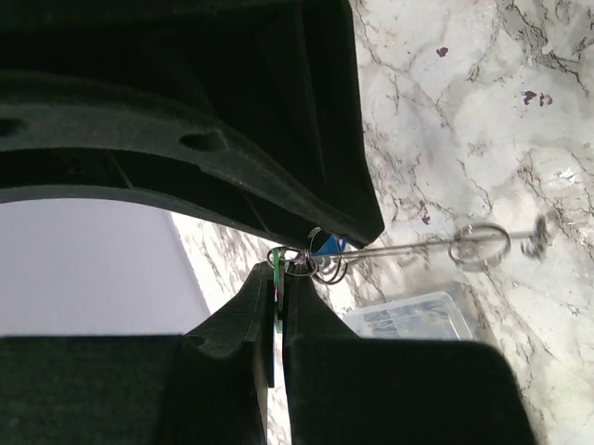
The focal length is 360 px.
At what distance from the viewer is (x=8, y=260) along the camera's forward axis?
1.775 feet

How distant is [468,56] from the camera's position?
0.29m

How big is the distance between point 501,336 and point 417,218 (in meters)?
0.14

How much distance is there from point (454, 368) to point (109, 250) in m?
0.70

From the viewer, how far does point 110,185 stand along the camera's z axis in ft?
0.32

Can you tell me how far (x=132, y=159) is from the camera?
101mm

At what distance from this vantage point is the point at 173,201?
0.366 ft

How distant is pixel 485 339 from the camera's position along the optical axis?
0.36m

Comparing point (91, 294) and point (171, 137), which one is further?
point (91, 294)

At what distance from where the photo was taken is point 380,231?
0.13 metres

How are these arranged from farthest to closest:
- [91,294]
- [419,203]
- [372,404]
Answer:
1. [91,294]
2. [419,203]
3. [372,404]

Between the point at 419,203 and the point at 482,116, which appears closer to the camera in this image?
the point at 482,116

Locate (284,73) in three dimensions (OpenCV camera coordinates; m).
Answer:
(-0.004, -0.042, 0.099)

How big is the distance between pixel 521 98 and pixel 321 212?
0.842ft

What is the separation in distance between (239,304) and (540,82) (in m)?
0.29

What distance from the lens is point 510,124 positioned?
0.953ft

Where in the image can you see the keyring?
(399, 248)

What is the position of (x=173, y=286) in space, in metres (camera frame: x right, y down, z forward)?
(-0.246, 0.116, 0.702)
